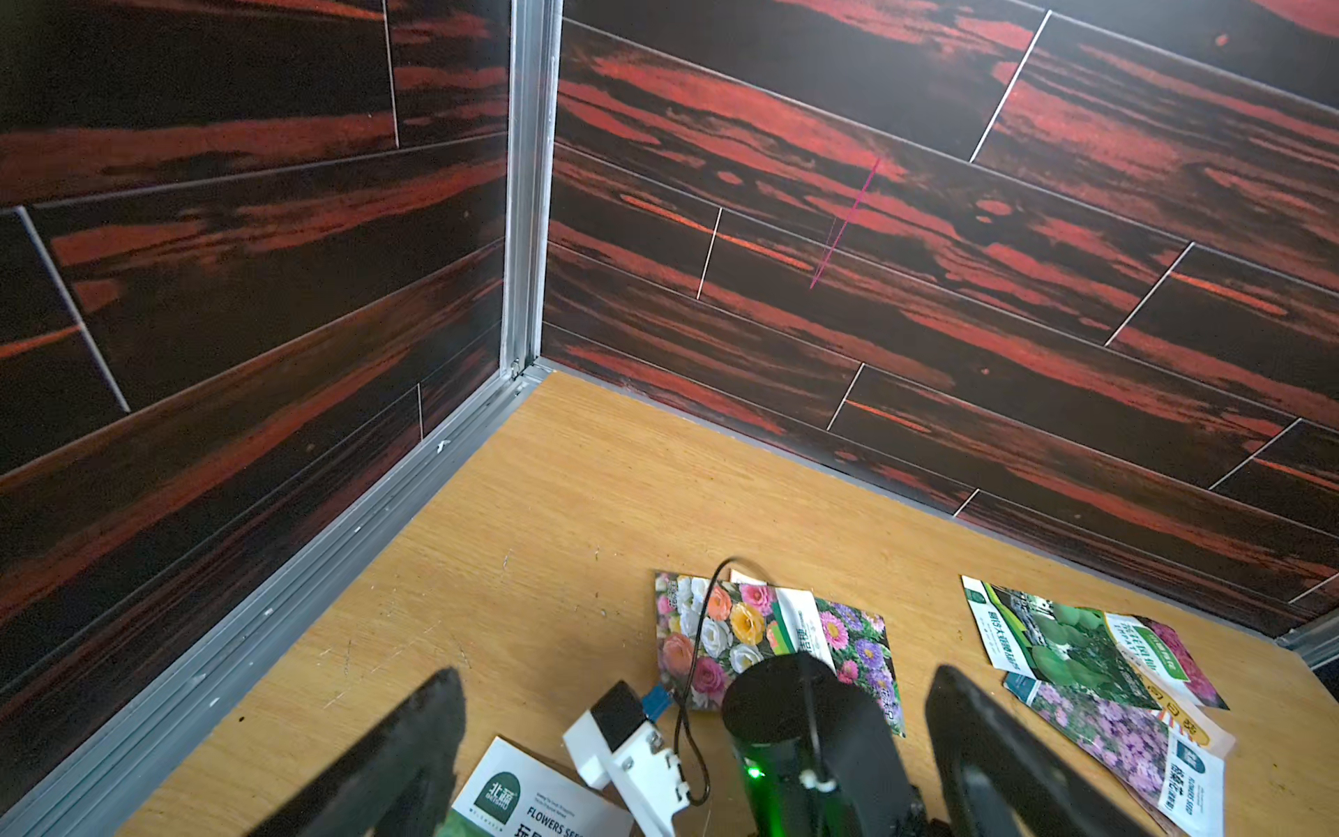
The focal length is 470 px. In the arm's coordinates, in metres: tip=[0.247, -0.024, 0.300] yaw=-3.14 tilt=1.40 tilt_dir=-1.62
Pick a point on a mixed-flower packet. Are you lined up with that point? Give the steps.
Mixed-flower packet: at (750, 632)
Spot straight below the gripper: below the picture
Gap right in the picture ≈ 0.148 m
Gap up in the picture ≈ 0.204 m
Picture right, in the arm's axes = (cos(yaw), sin(yaw)) = (cos(-3.14), sin(-3.14)) = (-1.000, -0.002)
Picture up, in the arm's axes = (-sin(yaw), cos(yaw)) = (0.002, -1.000)
Move = gap right × picture right + gap up × picture up = 0.148 × (-1.000, -0.002) + 0.204 × (0.002, -1.000) = (-0.148, -0.204) m
Target = tip + move = (0.247, -0.024) + (-0.148, -0.204) = (0.099, -0.228) m
Length of the move = √((-0.148)² + (-0.204)²) = 0.252 m
Lined up (within 0.02 m)? 0.252 ≥ 0.02, so no
